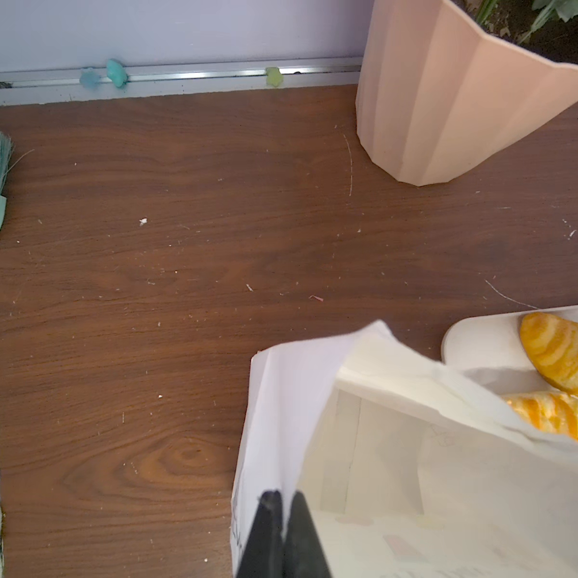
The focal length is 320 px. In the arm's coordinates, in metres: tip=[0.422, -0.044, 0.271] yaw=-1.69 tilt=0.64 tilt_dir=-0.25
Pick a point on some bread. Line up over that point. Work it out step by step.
Bread: at (577, 358)
Where the gripper would land: (255, 399)
Offset right in the image ≈ 0.306 m
Offset up in the image ≈ 0.039 m
Image right, in the arm's axes = (cos(yaw), sin(yaw)) = (cos(-1.69), sin(-1.69)) = (-0.119, -0.993)
Image up, in the arm's axes = (-sin(yaw), cos(yaw)) = (0.993, -0.119)
Move = offset right · image right + offset up · image up = 0.306 · (-0.119, -0.993) + 0.039 · (0.993, -0.119) = (0.002, -0.308) m
Target = tip + move = (0.422, -0.044) + (0.002, -0.308) = (0.424, -0.352) m
Distance to move = √(0.002² + (-0.308)²) = 0.308 m
Lined up before the move (within 0.02 m)? 0.308 ≥ 0.02, so no
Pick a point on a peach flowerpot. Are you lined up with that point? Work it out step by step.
Peach flowerpot: at (455, 93)
Where the gripper would land: (255, 399)
Offset right in the image ≈ 0.139 m
Offset up in the image ≈ 0.214 m
Image right, in the arm's axes = (cos(yaw), sin(yaw)) = (cos(-1.69), sin(-1.69)) = (-0.119, -0.993)
Image up, in the arm's axes = (-sin(yaw), cos(yaw)) = (0.993, -0.119)
Move = offset right · image right + offset up · image up = 0.139 · (-0.119, -0.993) + 0.214 · (0.993, -0.119) = (0.196, -0.163) m
Target = tip + move = (0.422, -0.044) + (0.196, -0.163) = (0.618, -0.207) m
Distance to move = √(0.196² + (-0.163)²) = 0.255 m
Lined up (within 0.02 m)? 0.255 ≥ 0.02, so no
